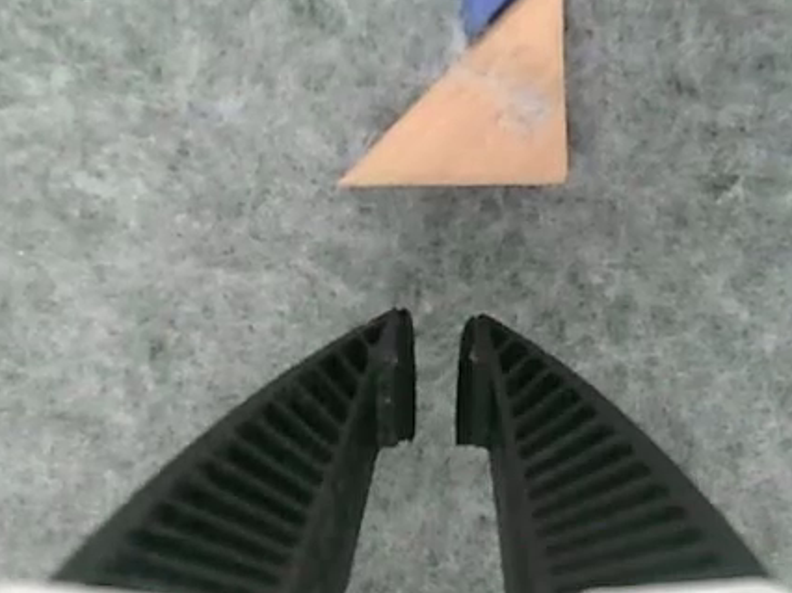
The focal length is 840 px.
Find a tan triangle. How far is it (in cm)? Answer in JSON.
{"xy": [493, 112], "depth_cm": 12.8}
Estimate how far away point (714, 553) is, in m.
0.082
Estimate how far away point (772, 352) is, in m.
0.145
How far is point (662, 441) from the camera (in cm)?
14.4
